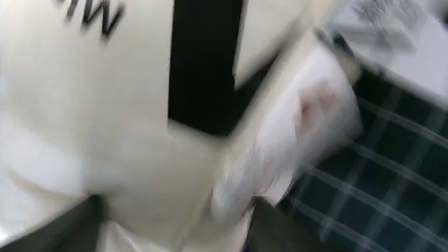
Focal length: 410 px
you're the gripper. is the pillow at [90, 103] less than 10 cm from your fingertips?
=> yep
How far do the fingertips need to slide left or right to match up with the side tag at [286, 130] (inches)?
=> 1.3 in right
